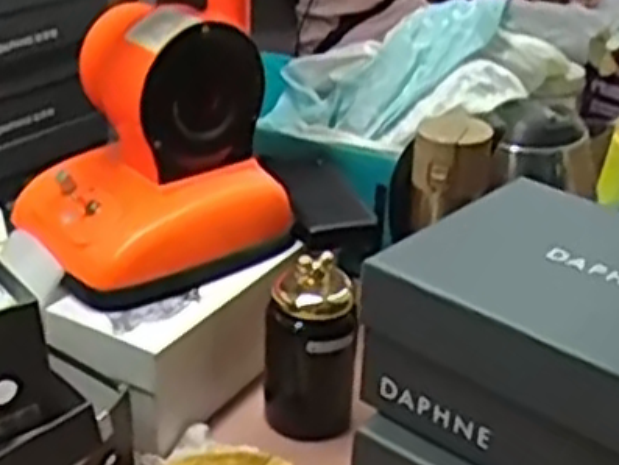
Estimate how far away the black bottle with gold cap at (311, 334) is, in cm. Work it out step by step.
Edge pixels: (314, 254), (307, 441)
Actual size ≈ 15.7 cm
Apparent size = √((314 − 307)² + (441 − 254)²) = 187 px
Focal length ≈ 1020 px
Distance from the camera = focal length × actual size / apparent size = 1020 × 15.7 / 187 = 85.6 cm
